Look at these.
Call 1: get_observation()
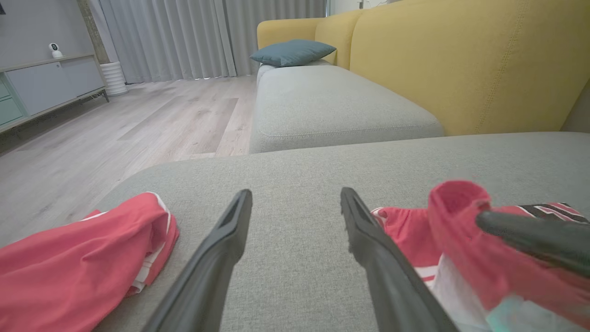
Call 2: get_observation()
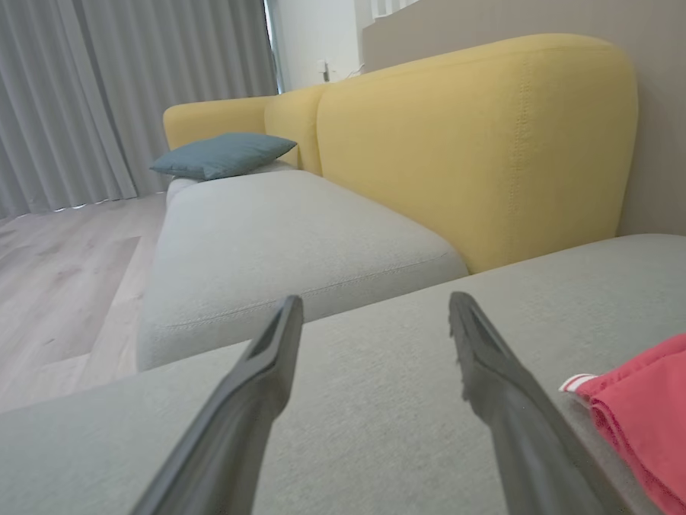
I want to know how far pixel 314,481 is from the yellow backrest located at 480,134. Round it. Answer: The yellow backrest located at 480,134 lies at a distance from pixel 314,481 of about 59 cm.
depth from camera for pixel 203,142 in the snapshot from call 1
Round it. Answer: The picture puts pixel 203,142 in the snapshot from call 1 at a depth of 138 cm.
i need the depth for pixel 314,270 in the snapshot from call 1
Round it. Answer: Pixel 314,270 in the snapshot from call 1 appears at a camera distance of 21 cm.
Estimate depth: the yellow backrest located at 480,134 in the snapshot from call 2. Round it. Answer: The yellow backrest located at 480,134 in the snapshot from call 2 has a depth from the camera of 63 cm.
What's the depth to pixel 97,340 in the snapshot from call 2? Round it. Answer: Pixel 97,340 in the snapshot from call 2 appears at a camera distance of 117 cm.
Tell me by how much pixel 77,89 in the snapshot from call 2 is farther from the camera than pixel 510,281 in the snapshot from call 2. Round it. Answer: Measured from the camera, pixel 77,89 in the snapshot from call 2 sits behind pixel 510,281 in the snapshot from call 2 by 257 cm.
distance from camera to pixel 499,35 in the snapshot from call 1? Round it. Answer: Pixel 499,35 in the snapshot from call 1 has a depth from the camera of 49 cm.
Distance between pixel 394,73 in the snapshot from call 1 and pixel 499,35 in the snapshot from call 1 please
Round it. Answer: The straight-line distance between pixel 394,73 in the snapshot from call 1 and pixel 499,35 in the snapshot from call 1 is 46 cm.
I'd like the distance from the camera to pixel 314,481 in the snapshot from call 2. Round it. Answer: Relative to the camera, pixel 314,481 in the snapshot from call 2 sits at a depth of 22 cm.
